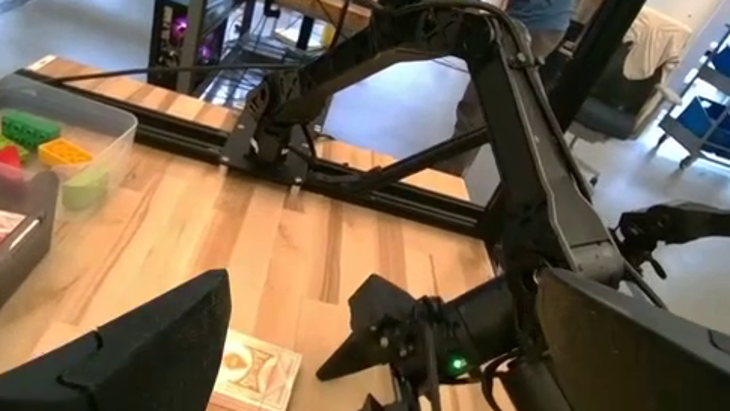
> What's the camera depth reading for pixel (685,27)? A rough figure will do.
Looking through the camera, pixel (685,27) is about 298 cm away.
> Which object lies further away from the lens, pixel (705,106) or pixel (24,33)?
In terms of distance to the camera, between pixel (705,106) and pixel (24,33) the larger belongs to pixel (705,106).
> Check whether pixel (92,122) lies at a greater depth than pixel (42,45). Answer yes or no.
no
